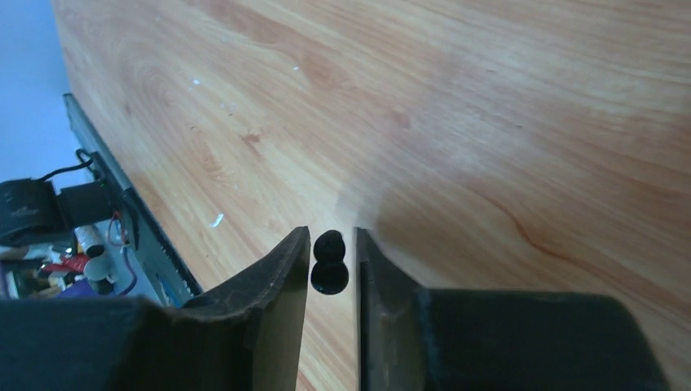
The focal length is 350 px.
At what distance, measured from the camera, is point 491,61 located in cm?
10.0

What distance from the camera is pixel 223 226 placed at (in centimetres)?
27.4

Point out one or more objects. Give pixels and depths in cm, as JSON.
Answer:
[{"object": "black earbud", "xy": [329, 275], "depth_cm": 13.5}]

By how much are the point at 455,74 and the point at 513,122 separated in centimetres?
2.4

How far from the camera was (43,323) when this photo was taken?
0.106 ft

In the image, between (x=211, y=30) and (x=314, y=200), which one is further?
(x=211, y=30)

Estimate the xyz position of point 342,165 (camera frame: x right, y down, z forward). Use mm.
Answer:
(0, -12, 156)

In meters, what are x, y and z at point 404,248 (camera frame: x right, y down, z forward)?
(0.025, 0.022, 0.142)

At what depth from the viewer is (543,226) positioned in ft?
0.331

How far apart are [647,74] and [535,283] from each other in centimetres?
6.2

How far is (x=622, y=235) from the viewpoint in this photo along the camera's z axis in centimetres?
8.8

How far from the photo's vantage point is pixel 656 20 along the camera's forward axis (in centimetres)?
7.4

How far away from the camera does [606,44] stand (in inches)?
3.17

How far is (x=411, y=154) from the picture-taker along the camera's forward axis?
0.128 metres

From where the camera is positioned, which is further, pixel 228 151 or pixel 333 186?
pixel 228 151

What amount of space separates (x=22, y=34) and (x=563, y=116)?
837mm

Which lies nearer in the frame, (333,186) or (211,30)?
(333,186)

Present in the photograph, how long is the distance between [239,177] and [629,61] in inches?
8.04
